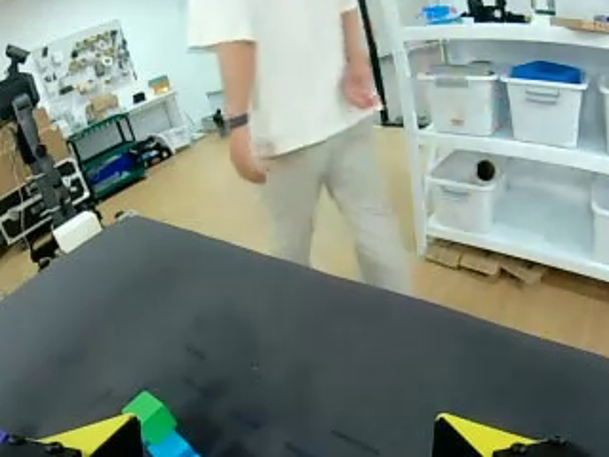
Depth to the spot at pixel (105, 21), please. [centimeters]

358.4 centimeters

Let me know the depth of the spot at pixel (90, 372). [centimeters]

43.6 centimeters

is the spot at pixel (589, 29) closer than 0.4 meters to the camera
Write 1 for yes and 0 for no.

0

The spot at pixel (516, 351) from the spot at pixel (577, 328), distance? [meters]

1.071 meters

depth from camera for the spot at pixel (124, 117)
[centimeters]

381.4 centimeters

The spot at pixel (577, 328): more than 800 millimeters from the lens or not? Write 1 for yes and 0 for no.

1

